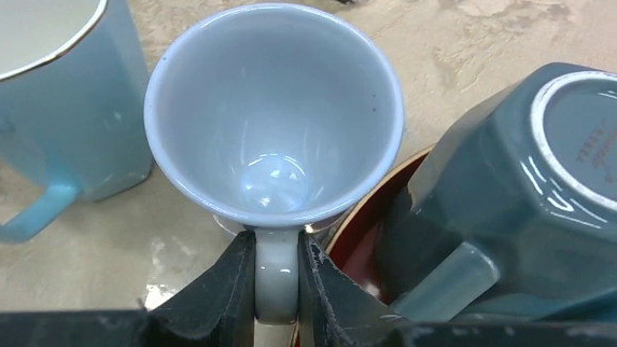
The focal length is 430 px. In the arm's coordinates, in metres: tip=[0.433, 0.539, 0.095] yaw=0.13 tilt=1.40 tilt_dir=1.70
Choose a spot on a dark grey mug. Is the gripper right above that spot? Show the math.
Dark grey mug: at (501, 228)
Spot straight below the gripper: (276, 242)
Gap right in the picture ~ 0.066 m
Gap up in the picture ~ -0.008 m (as if seen from straight overhead; perspective puts the point's pixel above the landing spot)
Picture right, in the arm's axes = (cos(yaw), sin(yaw)) = (cos(0.13), sin(0.13)) = (0.992, 0.130)
Picture up, in the arm's axes = (-sin(yaw), cos(yaw)) = (-0.130, 0.992)
Move = gap right * picture right + gap up * picture up = 0.066 * (0.992, 0.130) + (-0.008) * (-0.130, 0.992) = (0.067, 0.001) m
Target = tip + move = (0.433, 0.539) + (0.067, 0.001) = (0.500, 0.540) m
Length of the move = sqrt(0.067**2 + 0.001**2) = 0.067 m
Lined up (within 0.02 m)? 0.067 >= 0.02, so no
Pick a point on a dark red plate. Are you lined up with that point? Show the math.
Dark red plate: at (350, 249)
Spot straight below the gripper: (276, 242)
Gap right in the picture ~ 0.036 m
Gap up in the picture ~ 0.021 m
Picture right, in the arm's axes = (cos(yaw), sin(yaw)) = (cos(0.13), sin(0.13)) = (0.992, 0.130)
Picture up, in the arm's axes = (-sin(yaw), cos(yaw)) = (-0.130, 0.992)
Move = gap right * picture right + gap up * picture up = 0.036 * (0.992, 0.130) + 0.021 * (-0.130, 0.992) = (0.033, 0.026) m
Target = tip + move = (0.433, 0.539) + (0.033, 0.026) = (0.466, 0.565) m
Length of the move = sqrt(0.033**2 + 0.026**2) = 0.042 m
Lined up (within 0.02 m)? 0.042 >= 0.02, so no
